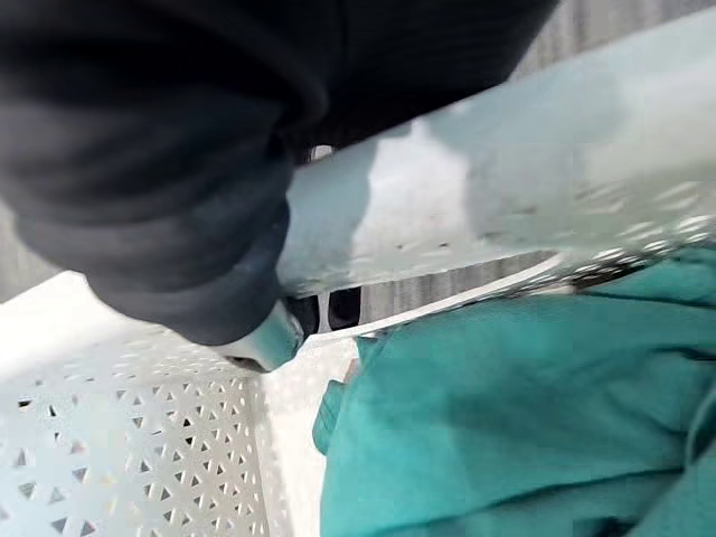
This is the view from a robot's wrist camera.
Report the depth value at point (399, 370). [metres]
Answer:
Around 0.162 metres.
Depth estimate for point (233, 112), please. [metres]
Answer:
Estimated at 0.041 metres.
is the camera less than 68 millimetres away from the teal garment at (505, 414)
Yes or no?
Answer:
No.
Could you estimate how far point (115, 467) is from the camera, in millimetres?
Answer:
Approximately 168 millimetres.
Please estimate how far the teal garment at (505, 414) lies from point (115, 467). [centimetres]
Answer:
Estimated: 18.7 centimetres.
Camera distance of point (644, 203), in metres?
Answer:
Around 0.069 metres.
